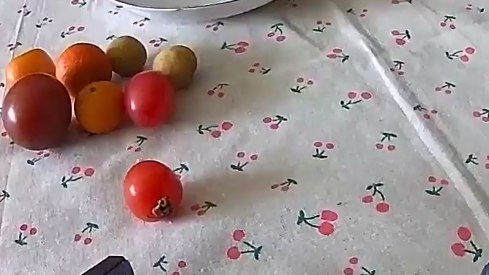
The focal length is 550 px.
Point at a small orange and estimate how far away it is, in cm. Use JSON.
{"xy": [99, 100], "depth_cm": 27.9}
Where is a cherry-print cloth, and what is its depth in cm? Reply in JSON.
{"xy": [397, 126], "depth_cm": 28.4}
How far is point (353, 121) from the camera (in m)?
0.29
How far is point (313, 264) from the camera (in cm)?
22.6
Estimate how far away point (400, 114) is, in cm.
29.0
